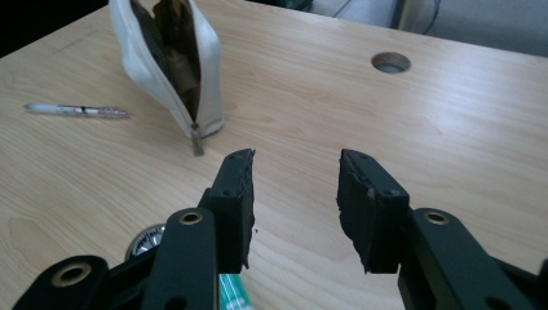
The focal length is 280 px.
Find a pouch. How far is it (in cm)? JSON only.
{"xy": [169, 44], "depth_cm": 30.7}
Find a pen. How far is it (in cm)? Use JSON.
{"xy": [36, 107], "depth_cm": 35.0}
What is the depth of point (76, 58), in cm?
43.2
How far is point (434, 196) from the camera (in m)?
0.24
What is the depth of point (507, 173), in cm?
24.8
